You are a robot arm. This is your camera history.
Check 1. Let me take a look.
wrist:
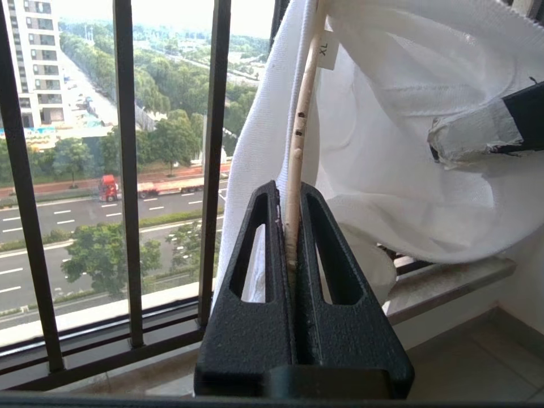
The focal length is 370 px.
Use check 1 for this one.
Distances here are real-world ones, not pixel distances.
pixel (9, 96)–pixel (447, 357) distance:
1362mm
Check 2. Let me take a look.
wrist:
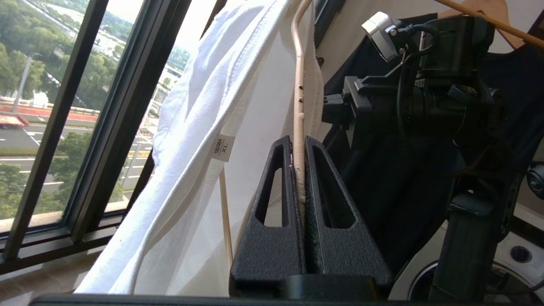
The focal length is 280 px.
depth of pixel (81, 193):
686mm
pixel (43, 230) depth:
683mm
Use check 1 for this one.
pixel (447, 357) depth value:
1227mm
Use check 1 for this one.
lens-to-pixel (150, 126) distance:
541mm
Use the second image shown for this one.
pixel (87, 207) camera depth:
673mm
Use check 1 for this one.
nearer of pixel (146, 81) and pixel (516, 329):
pixel (146, 81)
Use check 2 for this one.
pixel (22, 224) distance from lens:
552mm
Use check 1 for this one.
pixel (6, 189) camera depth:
467mm
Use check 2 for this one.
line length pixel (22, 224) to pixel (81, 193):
144mm
